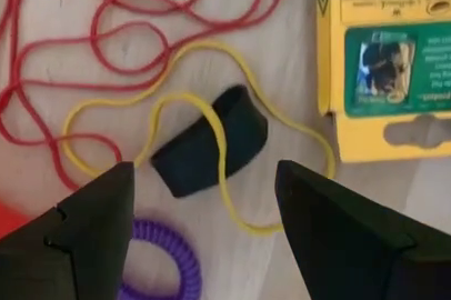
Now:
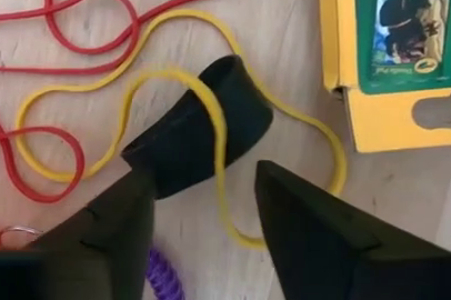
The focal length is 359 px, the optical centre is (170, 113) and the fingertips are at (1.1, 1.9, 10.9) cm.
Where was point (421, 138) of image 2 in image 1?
[390, 152]
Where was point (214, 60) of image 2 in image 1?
[227, 88]
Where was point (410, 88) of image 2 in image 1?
[383, 113]
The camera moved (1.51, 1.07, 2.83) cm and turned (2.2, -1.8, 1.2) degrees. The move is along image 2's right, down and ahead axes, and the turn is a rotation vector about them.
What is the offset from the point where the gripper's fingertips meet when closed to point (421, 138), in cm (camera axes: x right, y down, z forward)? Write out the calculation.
Match in image 1: (390, 152)
Lens distortion: small
Corrected for the turn = (390, 152) rotated by (-2.2, 1.8, -1.2) degrees = (408, 162)
Shift in y = 162 − 138 = 24 px
Pixels from centre = 162 − 113 = 49 px
Depth = (focal length × move down − pixels from centre × move ahead) / shift = (359 × 1.07 − 49 × 2.83) / 24 = (384.13 − 138.67) / 24 = 245.46 / 24 = 10.2 cm
Right of the camera = (x − centre x) × depth / focal length = (421 − 170) × 10.2 / 359 = 7.1 cm
Down from the camera = (y − centre y) × depth / focal length = (138 − 113) × 10.2 / 359 = 0.7 cm
From the fingertips = (right, down, depth) − fingertips = (7.1, 0.7, 10.2) − (1.1, 1.9, 10.9) = (6.0, -1.2, -0.7) cm
Would the fingertips close on that exact spot? no
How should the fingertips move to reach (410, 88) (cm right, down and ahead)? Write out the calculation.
Match in image 1: (383, 113)
Lens distortion: small
Corrected for the turn = (383, 113) rotated by (-2.2, 1.8, -1.2) degrees = (399, 122)
Shift in y = 122 − 88 = 34 px
Pixels from centre = 122 − 113 = 9 px
Depth = (focal length × move down − pixels from centre × move ahead) / shift = (359 × 1.07 − 9 × 2.83) / 34 = (384.13 − 25.47) / 34 = 358.66 / 34 = 10.5 cm
Right of the camera = (x − centre x) × depth / focal length = (410 − 170) × 10.5 / 359 = 7.0 cm
Down from the camera = (y − centre y) × depth / focal length = (88 − 113) × 10.5 / 359 = -0.7 cm
From the fingertips = (right, down, depth) − fingertips = (7.0, -0.7, 10.5) − (1.1, 1.9, 10.9) = (5.9, -2.6, -0.4) cm
Would the fingertips close on that exact spot? no
